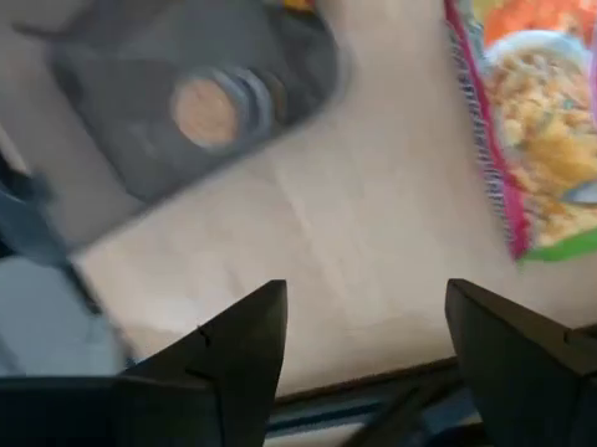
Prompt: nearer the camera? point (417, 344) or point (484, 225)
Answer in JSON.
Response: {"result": "point (484, 225)"}

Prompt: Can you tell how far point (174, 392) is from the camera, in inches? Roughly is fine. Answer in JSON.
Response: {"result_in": 2}

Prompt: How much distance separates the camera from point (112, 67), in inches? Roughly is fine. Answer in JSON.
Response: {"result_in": 10}

